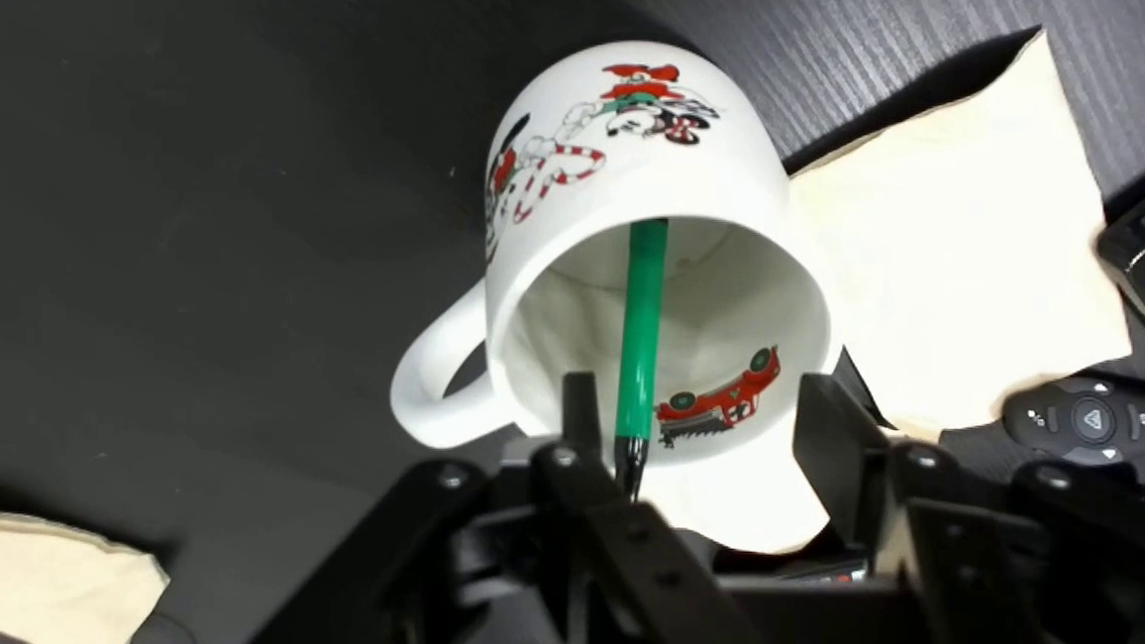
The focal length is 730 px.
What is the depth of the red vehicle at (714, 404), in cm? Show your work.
Actual size ≈ 3.9 cm
Endpoints: (661, 433), (781, 370)
Size in pixels = √((781 − 661)² + (433 − 370)²) = 136 px
Depth = focal length × actual size ÷ size in pixels = 730 × 3.9 ÷ 136 = 20.9 cm
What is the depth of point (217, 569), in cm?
40.7
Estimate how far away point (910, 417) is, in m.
0.34
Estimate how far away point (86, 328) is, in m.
0.30
